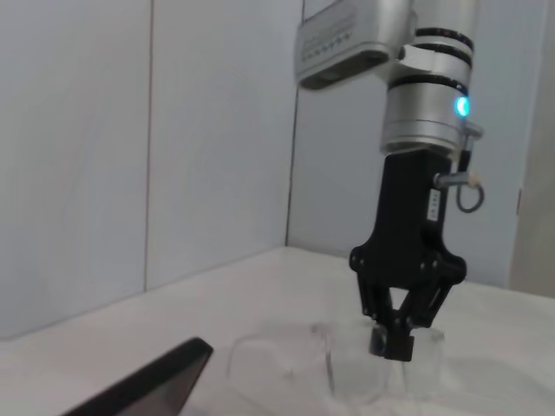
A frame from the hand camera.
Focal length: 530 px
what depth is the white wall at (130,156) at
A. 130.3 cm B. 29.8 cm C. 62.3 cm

C. 62.3 cm

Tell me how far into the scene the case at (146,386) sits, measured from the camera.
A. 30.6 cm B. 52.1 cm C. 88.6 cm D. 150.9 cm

A. 30.6 cm

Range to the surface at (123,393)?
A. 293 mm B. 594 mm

A. 293 mm

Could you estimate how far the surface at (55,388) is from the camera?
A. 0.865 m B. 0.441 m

B. 0.441 m

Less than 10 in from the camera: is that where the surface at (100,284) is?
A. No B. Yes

A. No

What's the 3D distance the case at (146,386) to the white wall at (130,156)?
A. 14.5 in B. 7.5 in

A. 14.5 in

